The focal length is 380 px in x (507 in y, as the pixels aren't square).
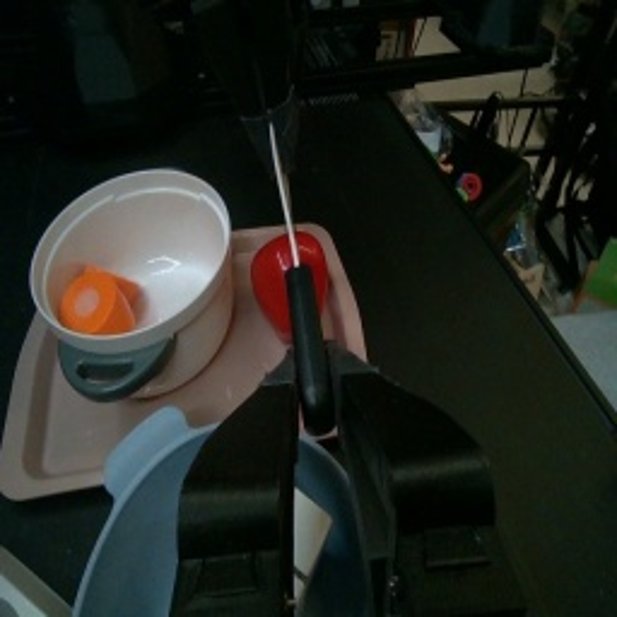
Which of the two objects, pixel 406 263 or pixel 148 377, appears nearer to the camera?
pixel 148 377

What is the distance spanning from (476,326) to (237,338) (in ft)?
0.57

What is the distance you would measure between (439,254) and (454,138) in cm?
45.9

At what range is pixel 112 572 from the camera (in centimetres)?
14.6

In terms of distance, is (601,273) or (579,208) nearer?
(601,273)

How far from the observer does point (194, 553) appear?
70 mm

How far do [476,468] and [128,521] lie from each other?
13.7cm

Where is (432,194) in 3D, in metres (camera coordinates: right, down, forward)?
(0.116, -0.083, 0.357)

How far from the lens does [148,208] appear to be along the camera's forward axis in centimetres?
26.8

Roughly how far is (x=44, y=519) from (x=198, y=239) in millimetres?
156

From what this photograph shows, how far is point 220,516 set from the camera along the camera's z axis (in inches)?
2.76

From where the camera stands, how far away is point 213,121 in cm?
40.9

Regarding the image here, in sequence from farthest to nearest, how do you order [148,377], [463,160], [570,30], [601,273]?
1. [570,30]
2. [601,273]
3. [463,160]
4. [148,377]

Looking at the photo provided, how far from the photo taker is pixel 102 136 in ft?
1.20

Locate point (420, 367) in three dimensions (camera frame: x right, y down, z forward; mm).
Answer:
(75, 29, 256)

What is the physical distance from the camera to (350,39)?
21.33 inches

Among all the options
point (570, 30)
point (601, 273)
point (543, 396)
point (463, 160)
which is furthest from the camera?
point (570, 30)

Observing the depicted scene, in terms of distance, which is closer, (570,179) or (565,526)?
(565,526)

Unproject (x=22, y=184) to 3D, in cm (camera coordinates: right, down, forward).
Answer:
(-26.4, -8.7, 34.4)

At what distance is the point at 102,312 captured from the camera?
21.7cm

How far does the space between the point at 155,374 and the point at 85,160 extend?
10.07 inches

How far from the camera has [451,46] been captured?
0.52 meters

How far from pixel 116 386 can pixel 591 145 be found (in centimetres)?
151.8
